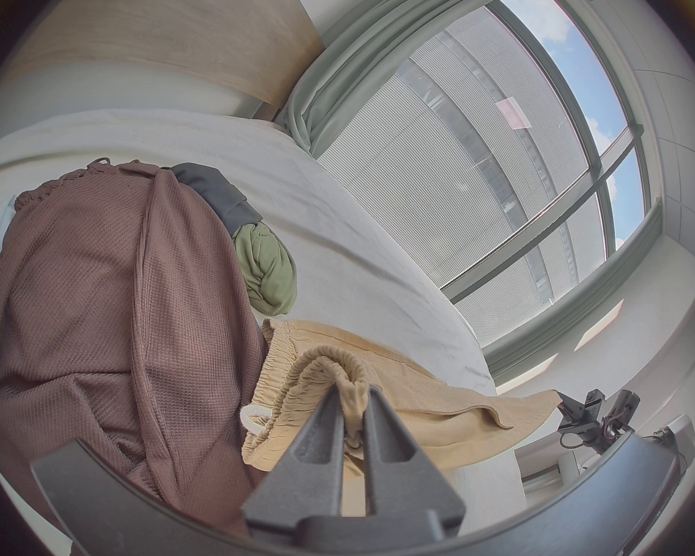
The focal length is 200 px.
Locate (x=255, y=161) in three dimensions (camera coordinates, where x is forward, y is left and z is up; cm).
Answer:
(45.4, 24.1, 30.5)

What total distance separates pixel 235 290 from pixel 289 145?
840mm

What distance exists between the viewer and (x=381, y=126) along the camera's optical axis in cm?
94.6

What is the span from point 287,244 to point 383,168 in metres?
0.969

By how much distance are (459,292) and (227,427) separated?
151.9cm

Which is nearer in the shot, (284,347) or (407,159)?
(284,347)

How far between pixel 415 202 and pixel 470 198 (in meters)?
0.366

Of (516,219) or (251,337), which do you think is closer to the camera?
(251,337)

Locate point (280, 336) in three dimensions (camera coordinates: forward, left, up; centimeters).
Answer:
(19.6, 6.9, -6.0)

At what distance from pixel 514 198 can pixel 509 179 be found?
14.4cm

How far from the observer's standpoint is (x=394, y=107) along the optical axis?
88.3 cm

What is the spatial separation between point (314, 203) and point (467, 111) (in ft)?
3.615

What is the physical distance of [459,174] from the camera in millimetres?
1030

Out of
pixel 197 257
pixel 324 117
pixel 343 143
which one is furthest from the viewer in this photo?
pixel 343 143

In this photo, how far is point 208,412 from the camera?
0.118m

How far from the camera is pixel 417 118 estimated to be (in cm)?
89.9

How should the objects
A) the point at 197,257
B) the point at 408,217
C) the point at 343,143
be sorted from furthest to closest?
1. the point at 408,217
2. the point at 343,143
3. the point at 197,257

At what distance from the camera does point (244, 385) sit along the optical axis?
0.504 ft

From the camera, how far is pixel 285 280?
9.77 inches

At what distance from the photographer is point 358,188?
1142 mm

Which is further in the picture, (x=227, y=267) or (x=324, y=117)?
(x=324, y=117)

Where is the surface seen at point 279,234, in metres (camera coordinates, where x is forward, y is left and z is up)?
(0.353, 0.125, 0.079)

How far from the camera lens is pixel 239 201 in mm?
244
